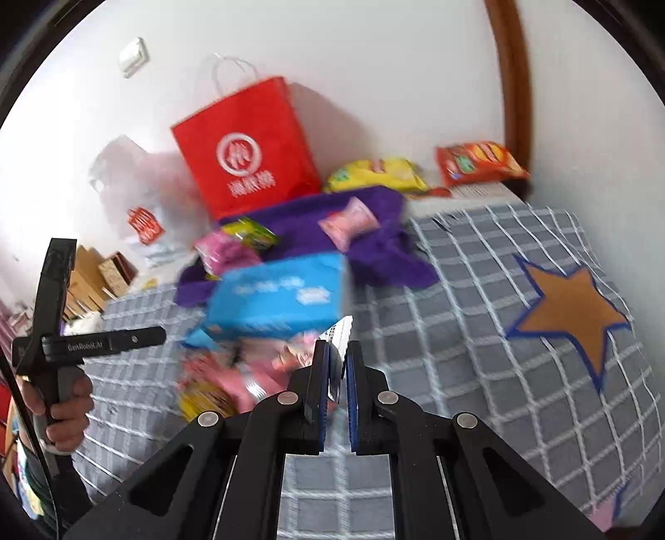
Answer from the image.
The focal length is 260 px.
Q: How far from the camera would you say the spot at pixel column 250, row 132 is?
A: It's 376mm away.
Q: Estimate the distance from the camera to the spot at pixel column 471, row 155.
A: Close to 430mm.
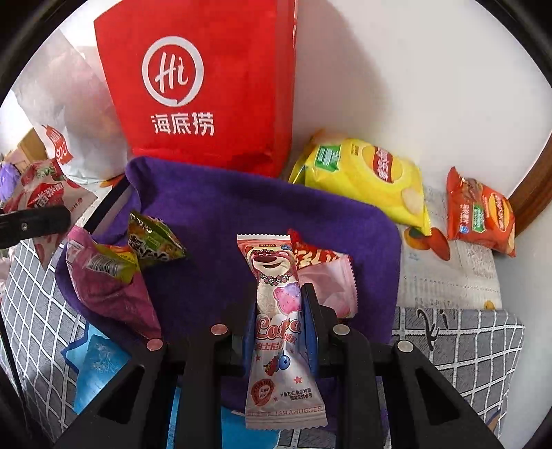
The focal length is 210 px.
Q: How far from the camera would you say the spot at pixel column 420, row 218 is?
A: It's 222mm away.
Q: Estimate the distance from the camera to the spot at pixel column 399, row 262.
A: Close to 188mm.
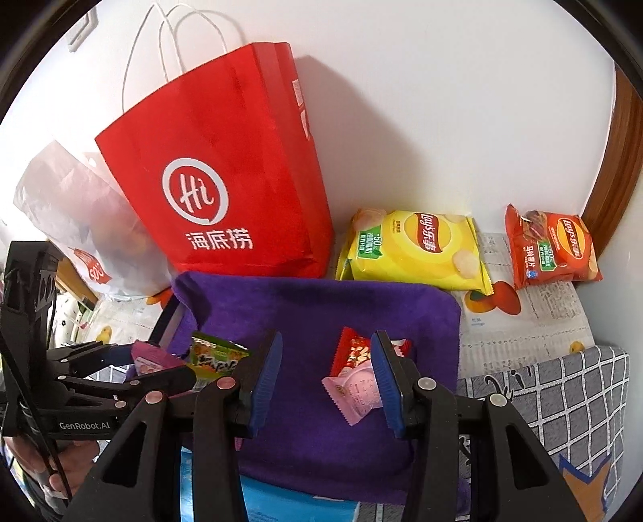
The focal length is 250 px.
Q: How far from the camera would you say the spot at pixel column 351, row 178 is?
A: It's 305mm away.
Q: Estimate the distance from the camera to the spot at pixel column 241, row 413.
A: Close to 64mm.
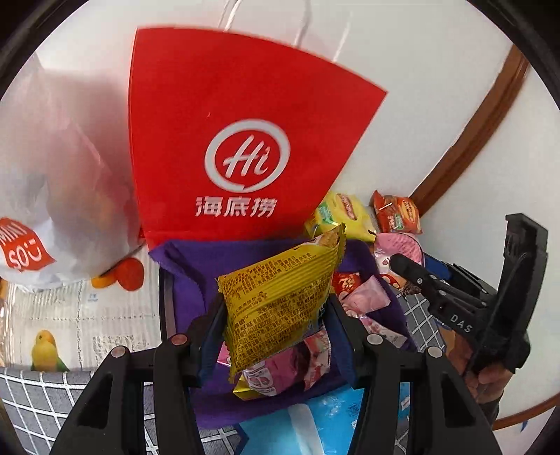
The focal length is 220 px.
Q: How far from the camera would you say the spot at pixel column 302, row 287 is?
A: It's 96mm away.
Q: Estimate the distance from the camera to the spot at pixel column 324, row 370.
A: Close to 201mm.
